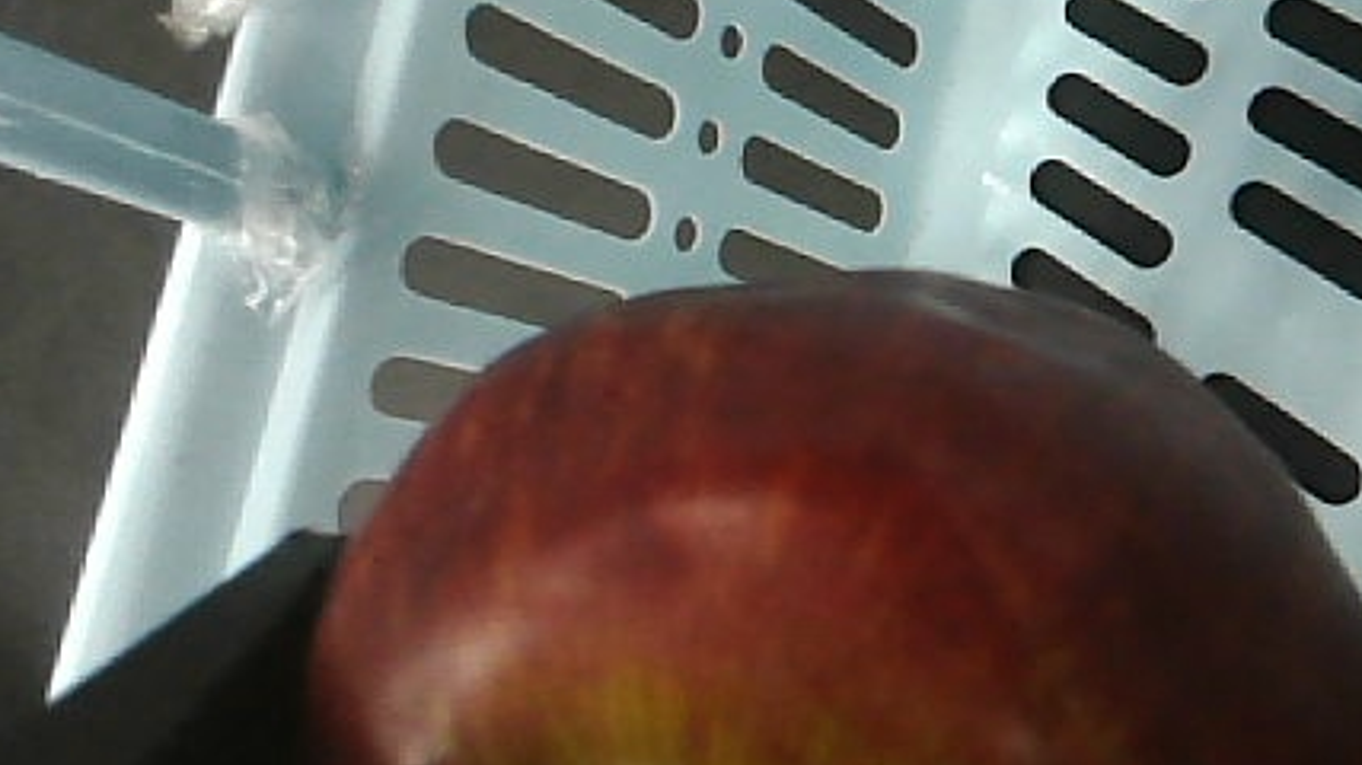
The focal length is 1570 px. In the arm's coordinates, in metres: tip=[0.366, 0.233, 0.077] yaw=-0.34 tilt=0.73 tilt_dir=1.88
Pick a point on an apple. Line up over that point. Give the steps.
Apple: at (843, 677)
Where the gripper would land: (897, 658)
Gap right in the image ≈ 0.015 m, ignoring height (the point only appears left of the landing spot because of the viewpoint)
Gap up in the image ≈ 0.001 m
Image right, in the arm's axes = (cos(yaw), sin(yaw)) = (cos(-0.34), sin(-0.34)) = (0.943, -0.333)
Image up, in the arm's axes = (-sin(yaw), cos(yaw)) = (0.333, 0.943)
Move = gap right × image right + gap up × image up = 0.015 × (0.943, -0.333) + 0.001 × (0.333, 0.943) = (0.014, -0.004) m
Target = tip + move = (0.366, 0.233) + (0.014, -0.004) = (0.380, 0.229) m
Length of the move = √(0.014² + (-0.004)²) = 0.015 m
Already lined up (within 0.02 m)? 0.015 < 0.02, so yes
